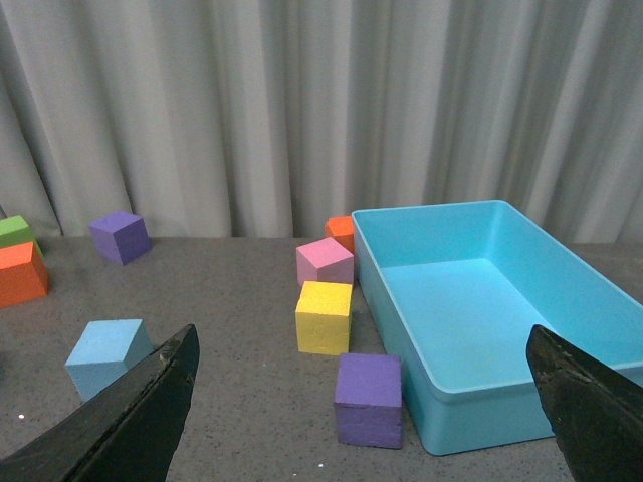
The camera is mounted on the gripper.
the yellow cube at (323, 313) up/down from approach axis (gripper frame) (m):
0.20 down
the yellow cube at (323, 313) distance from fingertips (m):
0.33
